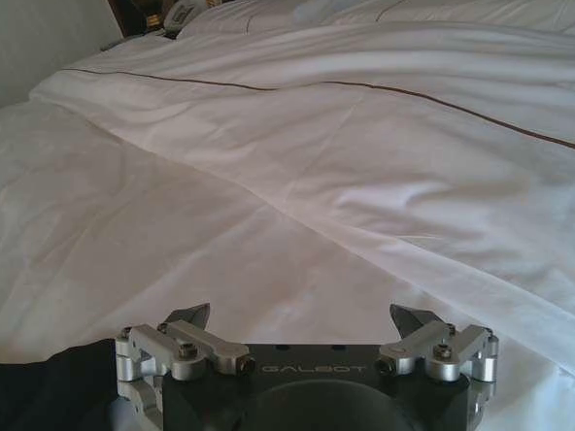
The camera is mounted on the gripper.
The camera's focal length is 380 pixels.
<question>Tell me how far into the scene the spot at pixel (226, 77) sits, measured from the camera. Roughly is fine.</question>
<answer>66 cm</answer>
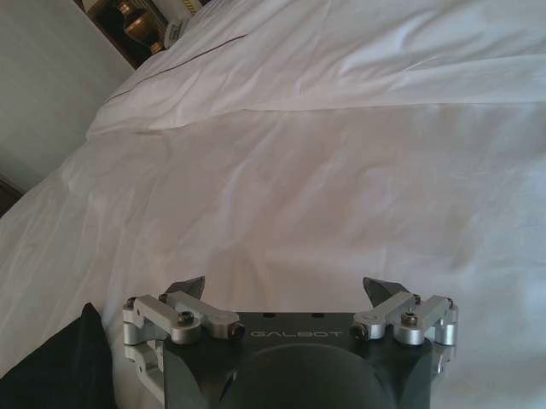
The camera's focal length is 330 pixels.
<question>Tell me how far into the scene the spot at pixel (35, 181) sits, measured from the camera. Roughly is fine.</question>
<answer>299 cm</answer>
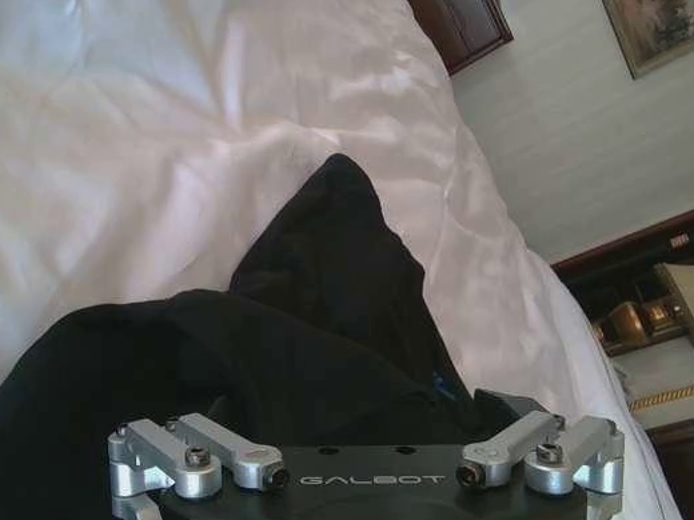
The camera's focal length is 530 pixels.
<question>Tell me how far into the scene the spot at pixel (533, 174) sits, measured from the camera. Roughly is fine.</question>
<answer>357 cm</answer>
